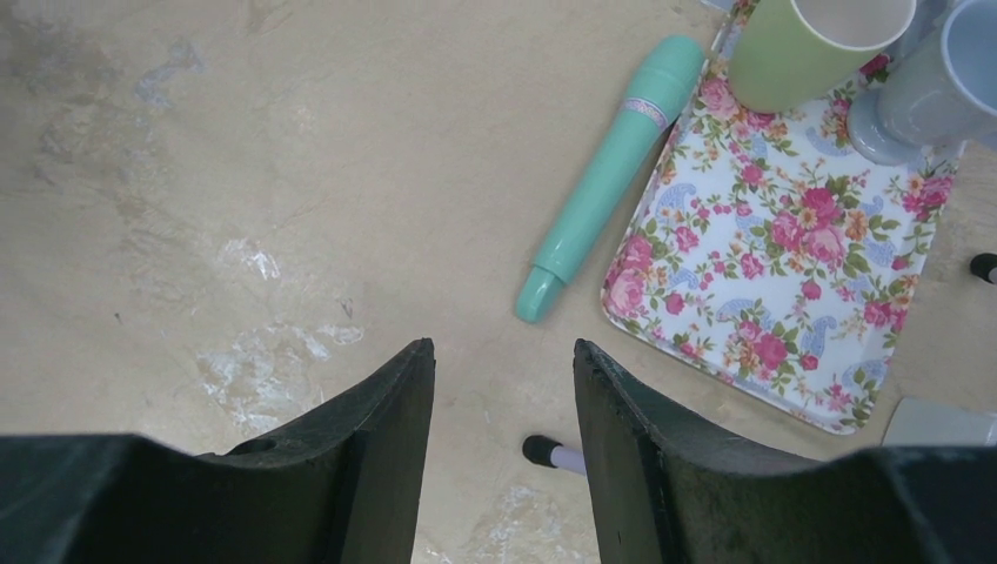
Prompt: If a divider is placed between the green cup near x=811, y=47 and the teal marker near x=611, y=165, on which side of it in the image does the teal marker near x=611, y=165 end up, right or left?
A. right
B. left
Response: B. left

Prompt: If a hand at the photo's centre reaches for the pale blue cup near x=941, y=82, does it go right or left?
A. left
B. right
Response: B. right

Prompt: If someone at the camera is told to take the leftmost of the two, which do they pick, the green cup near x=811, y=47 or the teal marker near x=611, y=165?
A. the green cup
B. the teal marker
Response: B. the teal marker

